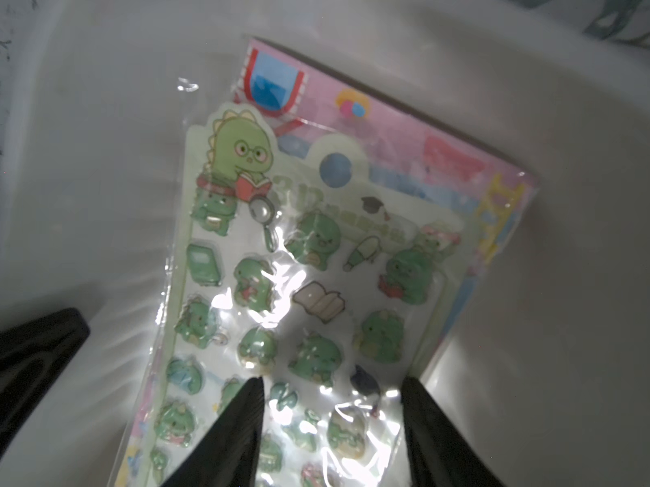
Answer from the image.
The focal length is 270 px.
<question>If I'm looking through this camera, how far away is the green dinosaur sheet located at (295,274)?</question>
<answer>95 millimetres from the camera.</answer>
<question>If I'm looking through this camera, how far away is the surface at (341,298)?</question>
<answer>94 millimetres from the camera.</answer>
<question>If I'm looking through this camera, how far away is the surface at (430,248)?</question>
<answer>88 millimetres from the camera.</answer>
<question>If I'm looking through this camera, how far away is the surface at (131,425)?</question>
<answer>126 millimetres from the camera.</answer>
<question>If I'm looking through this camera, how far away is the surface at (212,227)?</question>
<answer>98 millimetres from the camera.</answer>
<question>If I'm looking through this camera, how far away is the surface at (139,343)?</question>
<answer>138 millimetres from the camera.</answer>
